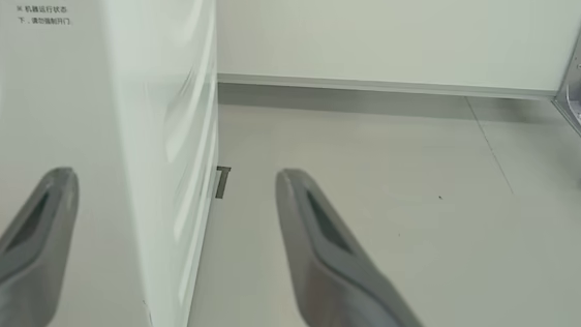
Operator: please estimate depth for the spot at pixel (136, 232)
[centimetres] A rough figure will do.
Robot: 31 cm.
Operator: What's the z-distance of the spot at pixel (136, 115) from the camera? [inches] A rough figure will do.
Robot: 11 in.
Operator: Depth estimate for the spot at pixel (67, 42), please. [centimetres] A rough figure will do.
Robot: 23 cm.
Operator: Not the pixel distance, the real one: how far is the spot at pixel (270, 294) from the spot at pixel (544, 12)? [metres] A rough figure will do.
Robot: 0.58 m.
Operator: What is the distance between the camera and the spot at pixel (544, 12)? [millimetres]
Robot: 849 mm.
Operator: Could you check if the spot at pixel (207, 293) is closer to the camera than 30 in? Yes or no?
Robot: Yes.
